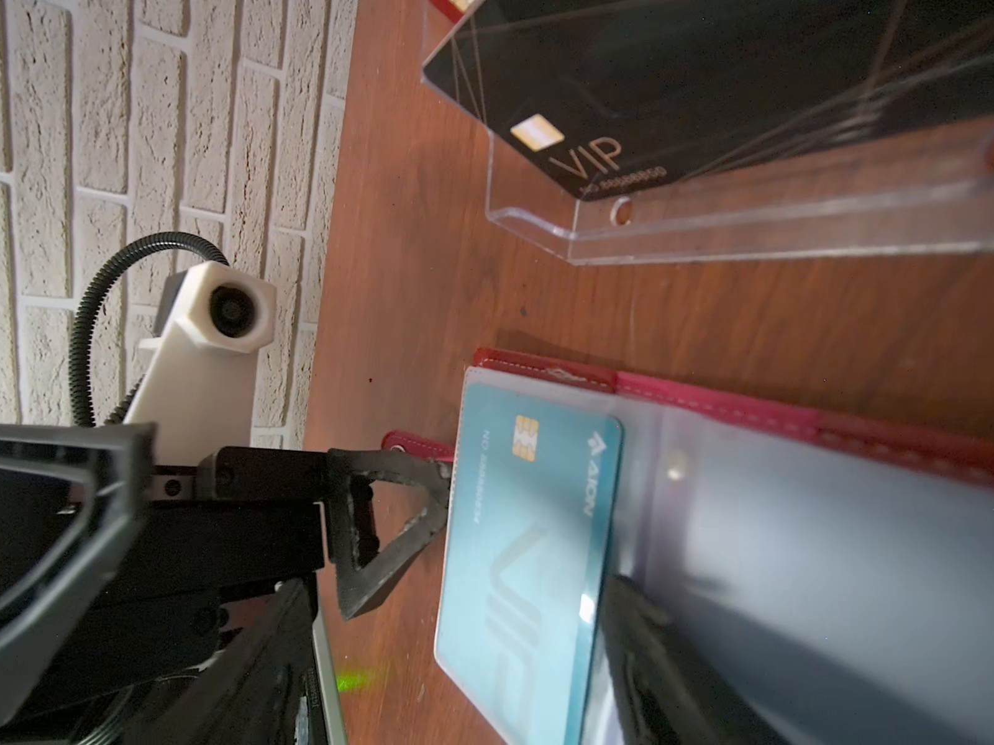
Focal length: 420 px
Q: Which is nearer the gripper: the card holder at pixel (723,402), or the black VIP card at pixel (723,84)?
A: The card holder, it's closer.
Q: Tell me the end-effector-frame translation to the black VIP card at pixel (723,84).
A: Move the gripper 4.2 cm to the right, 9.4 cm up and 1.3 cm forward.
